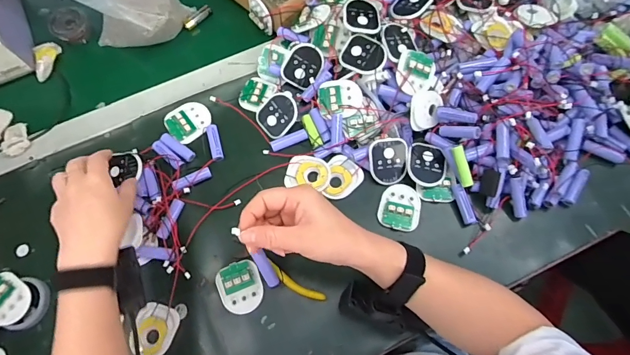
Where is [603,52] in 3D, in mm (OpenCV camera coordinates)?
(365, -158, 490)

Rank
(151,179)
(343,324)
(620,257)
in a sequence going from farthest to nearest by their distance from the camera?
1. (620,257)
2. (151,179)
3. (343,324)

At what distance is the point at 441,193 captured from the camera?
0.480 meters

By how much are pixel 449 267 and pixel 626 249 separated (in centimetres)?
46.9

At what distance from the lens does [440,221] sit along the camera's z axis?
0.475m

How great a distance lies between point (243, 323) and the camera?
17.09 inches

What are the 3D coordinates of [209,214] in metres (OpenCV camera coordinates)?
(-0.131, 0.046, 0.480)

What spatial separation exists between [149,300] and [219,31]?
1.324 feet

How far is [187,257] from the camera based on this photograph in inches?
18.19

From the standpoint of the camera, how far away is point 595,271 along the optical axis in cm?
68.8

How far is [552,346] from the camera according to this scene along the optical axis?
0.355 meters

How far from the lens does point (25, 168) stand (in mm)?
510

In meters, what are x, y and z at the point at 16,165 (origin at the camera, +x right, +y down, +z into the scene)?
(-0.394, -0.015, 0.511)

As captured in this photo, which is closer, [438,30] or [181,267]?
[181,267]

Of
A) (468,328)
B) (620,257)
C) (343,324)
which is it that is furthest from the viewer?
(620,257)

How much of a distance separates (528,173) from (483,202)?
0.196ft

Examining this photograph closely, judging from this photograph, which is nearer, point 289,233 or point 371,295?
point 289,233

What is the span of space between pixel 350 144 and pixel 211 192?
191mm

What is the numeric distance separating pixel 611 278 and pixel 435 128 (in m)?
0.459

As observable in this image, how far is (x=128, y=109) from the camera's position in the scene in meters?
0.540

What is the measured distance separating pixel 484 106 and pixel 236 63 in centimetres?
34.2

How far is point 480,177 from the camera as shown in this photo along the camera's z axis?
470mm

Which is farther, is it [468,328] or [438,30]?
[438,30]
